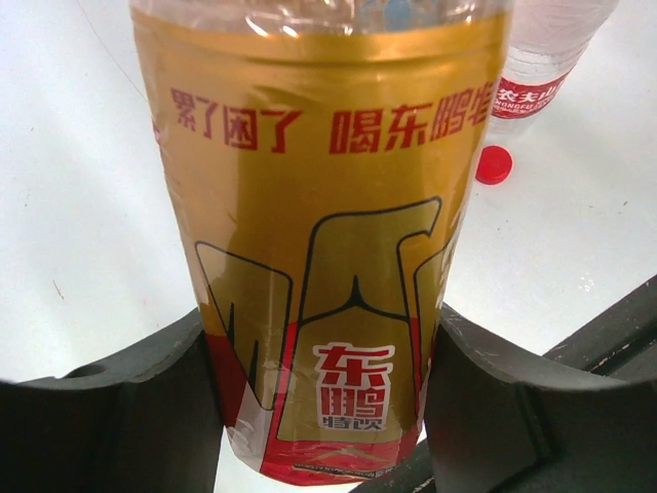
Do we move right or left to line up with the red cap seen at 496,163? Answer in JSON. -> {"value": "right"}
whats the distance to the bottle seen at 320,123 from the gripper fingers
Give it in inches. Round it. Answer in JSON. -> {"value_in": 4}
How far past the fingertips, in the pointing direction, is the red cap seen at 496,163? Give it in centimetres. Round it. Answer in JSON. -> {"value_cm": 19}
